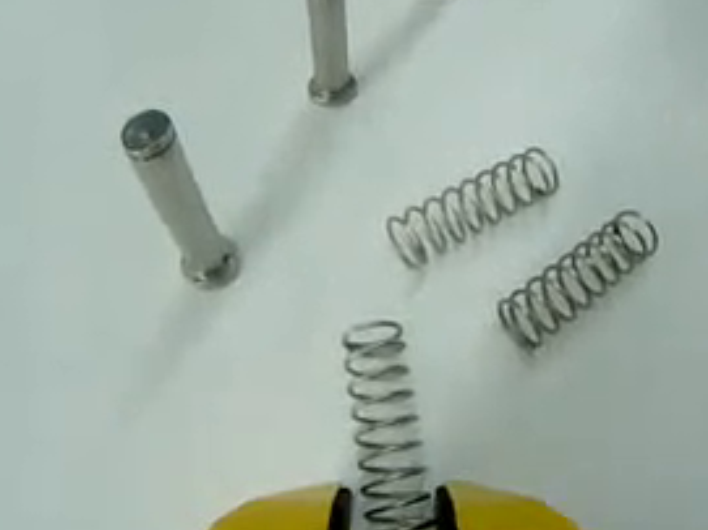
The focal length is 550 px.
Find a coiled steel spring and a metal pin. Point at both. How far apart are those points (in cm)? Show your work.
Coiled steel spring: at (395, 499), depth: about 12.3 cm
Metal pin: at (210, 251), depth: about 14.3 cm
Difference across the image: about 7.7 cm
Depth difference = 14.3 - 12.3 = 2.0 cm
Straight-line distance = sqrt(difference across the image^2 + depth difference^2) = sqrt(7.7^2 + 2.0^2) = 8.0 cm
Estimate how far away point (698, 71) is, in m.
0.202
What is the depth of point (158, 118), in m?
0.106
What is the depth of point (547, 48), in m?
0.204
